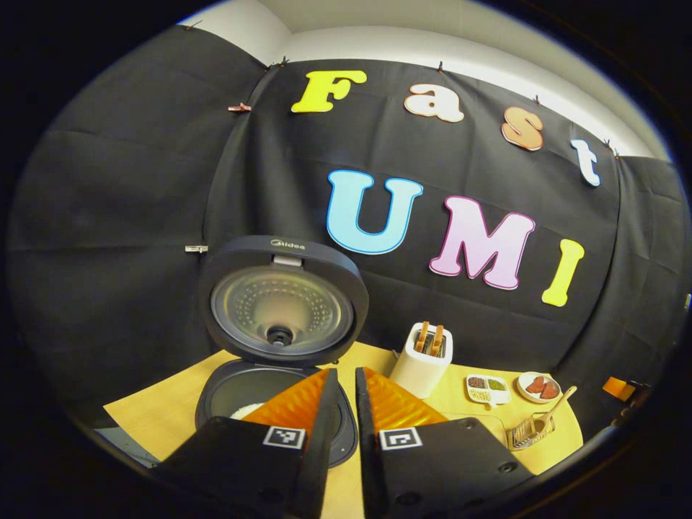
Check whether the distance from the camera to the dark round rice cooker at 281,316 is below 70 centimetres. Yes.
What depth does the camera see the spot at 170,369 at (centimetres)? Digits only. 68.1
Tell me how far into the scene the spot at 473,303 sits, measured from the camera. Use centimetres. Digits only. 71.7
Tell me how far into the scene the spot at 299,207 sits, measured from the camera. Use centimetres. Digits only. 82.6
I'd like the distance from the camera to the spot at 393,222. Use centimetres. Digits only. 76.0
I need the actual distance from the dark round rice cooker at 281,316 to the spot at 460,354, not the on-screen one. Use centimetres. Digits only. 75.5
